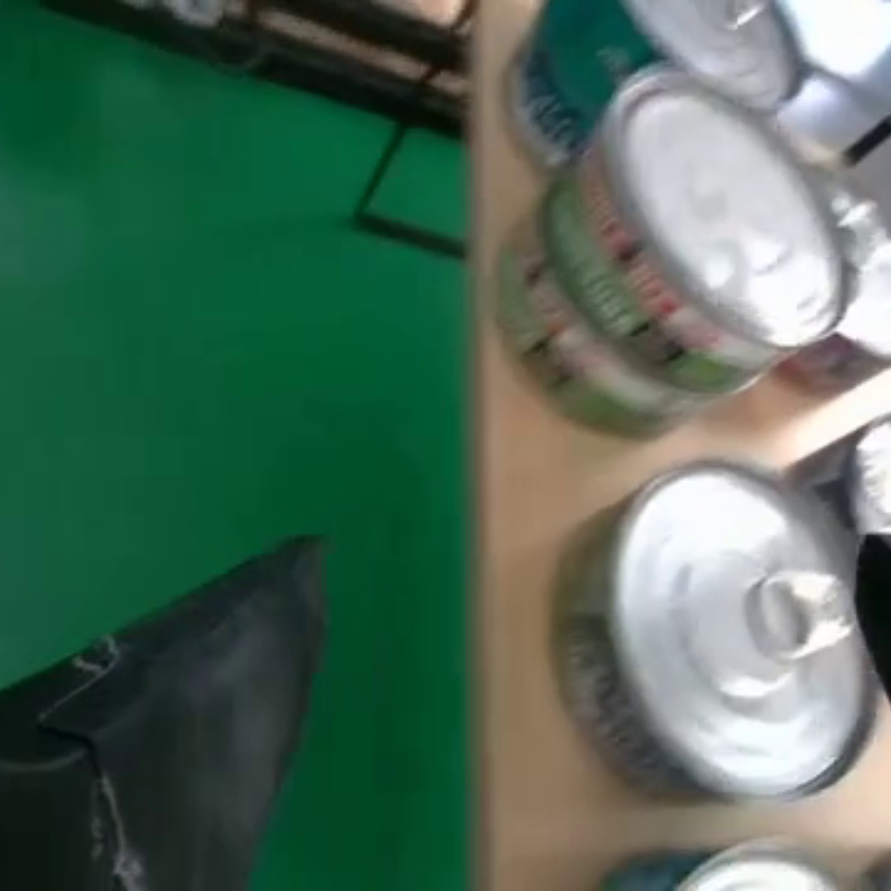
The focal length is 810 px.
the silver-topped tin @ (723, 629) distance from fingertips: 9.6 centimeters
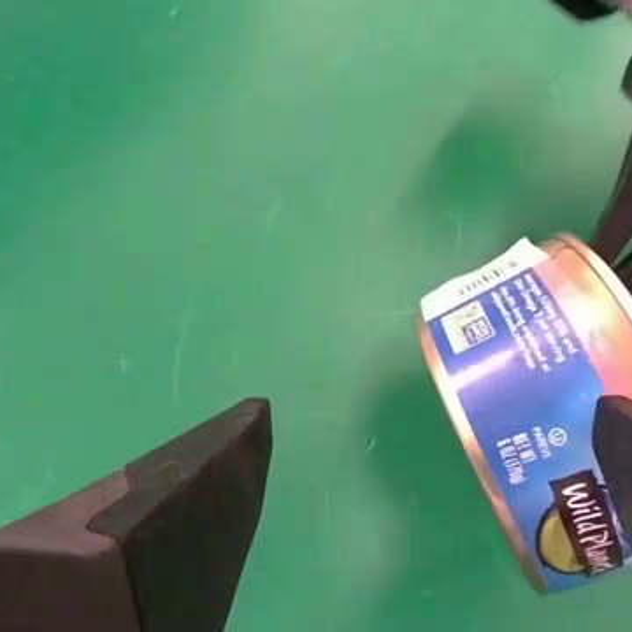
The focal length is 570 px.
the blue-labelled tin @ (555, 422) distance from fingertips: 2.4 centimeters
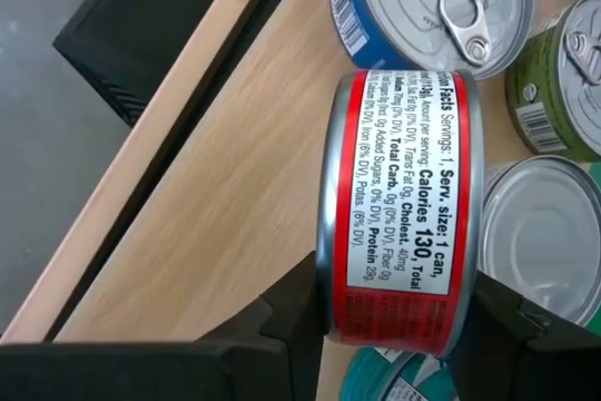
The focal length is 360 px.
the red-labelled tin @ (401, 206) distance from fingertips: 4.2 centimeters
